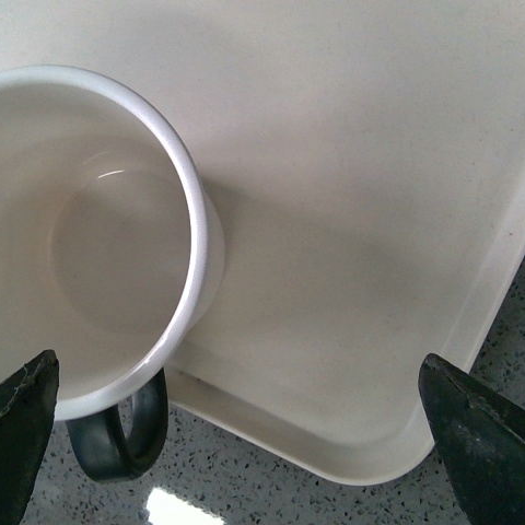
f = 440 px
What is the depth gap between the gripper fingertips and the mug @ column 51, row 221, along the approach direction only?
105 mm

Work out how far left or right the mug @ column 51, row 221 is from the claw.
Left: 77 mm

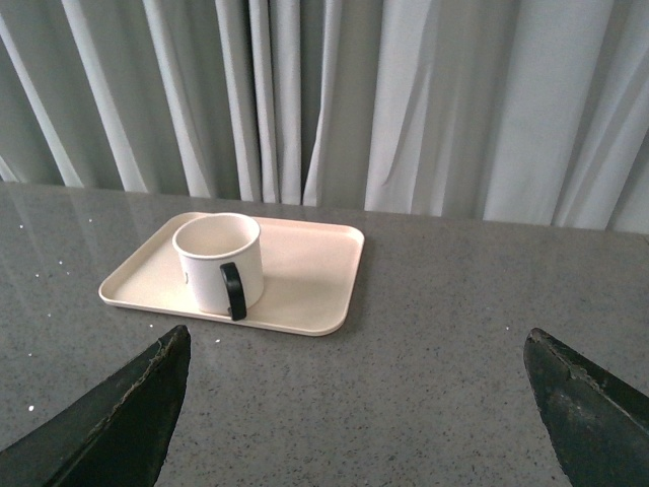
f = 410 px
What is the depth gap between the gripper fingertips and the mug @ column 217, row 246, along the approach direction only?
353 mm

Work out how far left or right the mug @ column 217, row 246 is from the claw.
Left: 141 mm

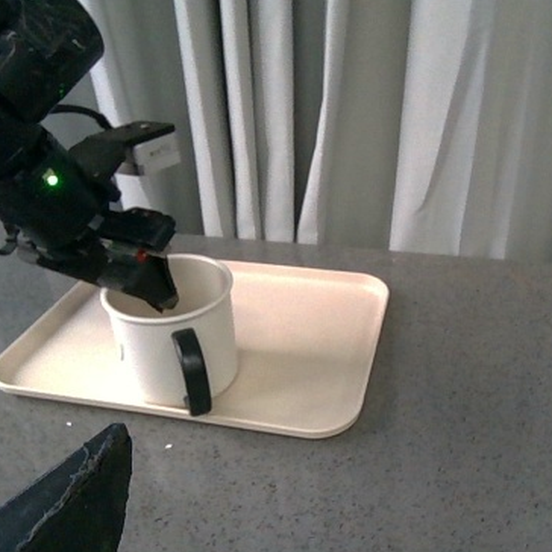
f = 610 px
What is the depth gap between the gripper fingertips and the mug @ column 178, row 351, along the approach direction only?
263 mm

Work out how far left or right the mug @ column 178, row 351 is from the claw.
Left: 113 mm

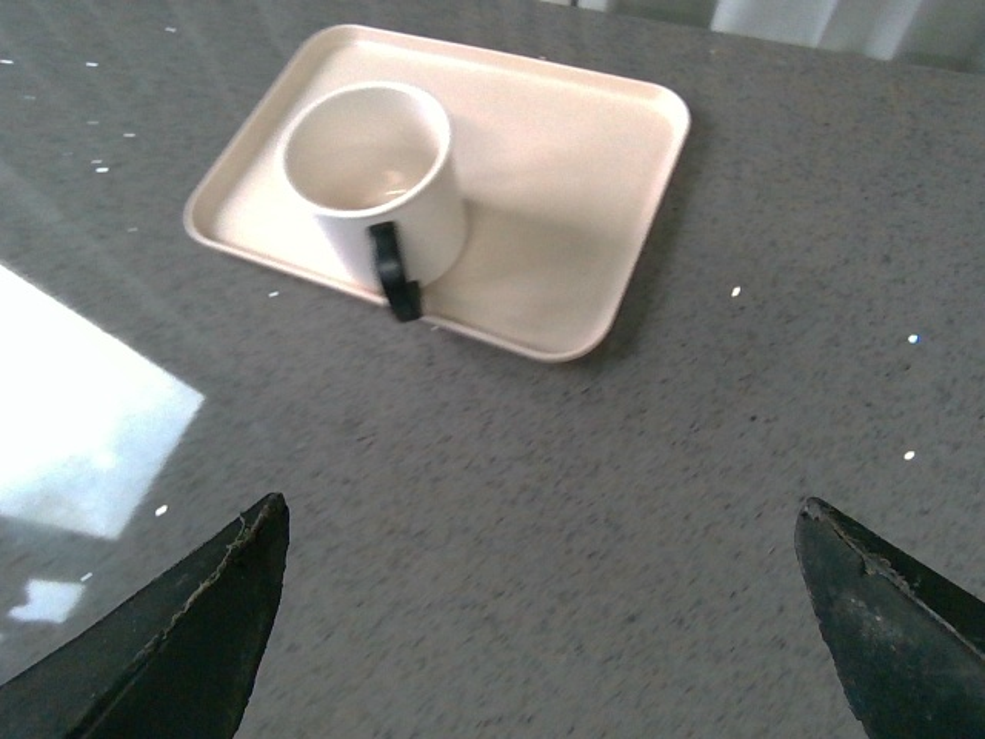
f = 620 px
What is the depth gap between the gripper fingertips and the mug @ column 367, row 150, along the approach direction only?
314 mm

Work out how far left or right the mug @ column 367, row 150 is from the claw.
Left: 86 mm

